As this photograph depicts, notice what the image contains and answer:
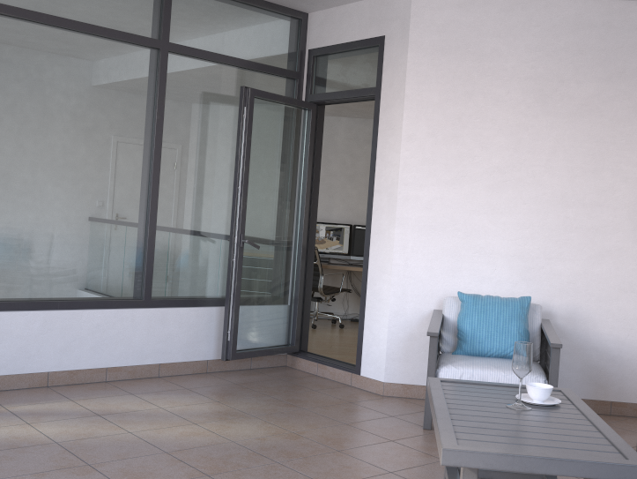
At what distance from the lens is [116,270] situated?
218 inches

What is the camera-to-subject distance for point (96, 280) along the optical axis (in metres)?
5.45

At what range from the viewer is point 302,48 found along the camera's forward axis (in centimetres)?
639

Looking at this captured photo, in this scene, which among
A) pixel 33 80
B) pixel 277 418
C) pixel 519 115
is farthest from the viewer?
pixel 519 115

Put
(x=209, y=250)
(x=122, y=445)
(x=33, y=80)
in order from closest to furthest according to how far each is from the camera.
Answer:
(x=122, y=445) → (x=33, y=80) → (x=209, y=250)

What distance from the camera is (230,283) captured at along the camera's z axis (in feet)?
19.0

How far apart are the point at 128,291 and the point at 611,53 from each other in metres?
3.79

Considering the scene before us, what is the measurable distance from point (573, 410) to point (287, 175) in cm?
333

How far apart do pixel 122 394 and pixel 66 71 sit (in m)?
2.15

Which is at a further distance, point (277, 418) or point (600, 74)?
point (600, 74)

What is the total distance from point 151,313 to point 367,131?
5419 millimetres

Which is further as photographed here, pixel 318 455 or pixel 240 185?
pixel 240 185

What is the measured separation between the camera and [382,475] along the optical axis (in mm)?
3826

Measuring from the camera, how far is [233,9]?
599cm

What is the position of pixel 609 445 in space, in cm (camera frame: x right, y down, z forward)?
(108, 76, 286)

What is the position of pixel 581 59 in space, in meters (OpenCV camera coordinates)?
(1.84, -1.26, 5.37)

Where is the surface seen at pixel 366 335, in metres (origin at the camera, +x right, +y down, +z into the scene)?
(0.35, 0.70, 5.72)

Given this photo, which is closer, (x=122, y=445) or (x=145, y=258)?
(x=122, y=445)

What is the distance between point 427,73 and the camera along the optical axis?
5491mm

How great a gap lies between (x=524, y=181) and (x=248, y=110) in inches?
80.9

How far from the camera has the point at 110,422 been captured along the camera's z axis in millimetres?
4479

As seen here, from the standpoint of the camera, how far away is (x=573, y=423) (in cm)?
315

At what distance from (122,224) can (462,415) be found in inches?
125
